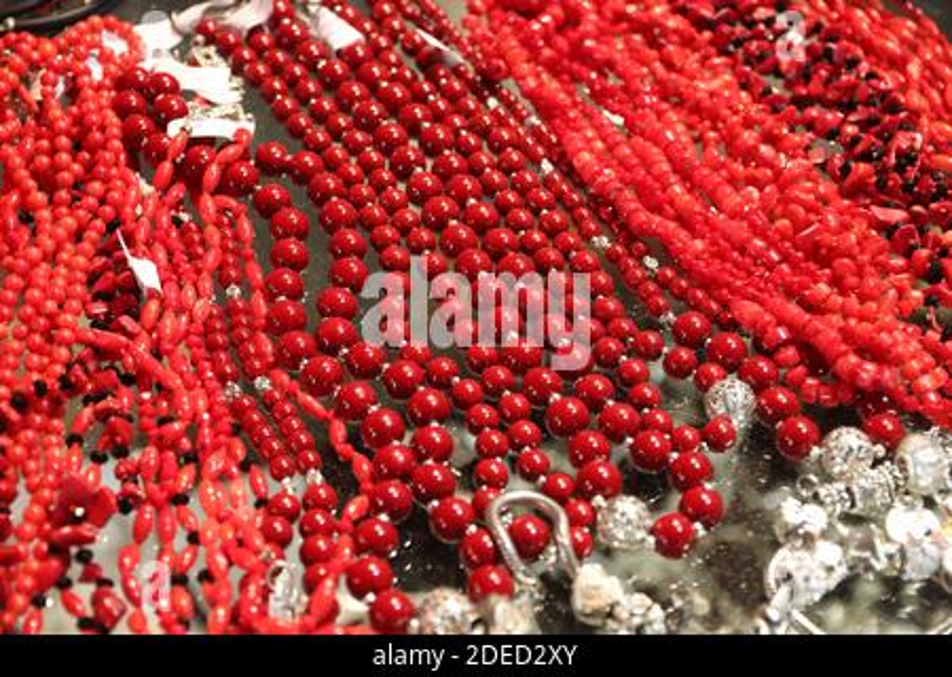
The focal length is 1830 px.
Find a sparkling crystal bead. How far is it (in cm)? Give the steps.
Position in the image: (807, 572)
Endpoints: (769, 584), (845, 559)
Size in pixels = √((845 − 769)² + (584 − 559)²) = 80 px
Physical size ≈ 1.9 cm
Depth = focal length × physical size / size in pixels = 1830 × 1.9 / 80 = 43.5 cm
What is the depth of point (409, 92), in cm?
51.9
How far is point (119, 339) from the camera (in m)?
0.461
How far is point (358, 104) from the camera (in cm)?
51.3
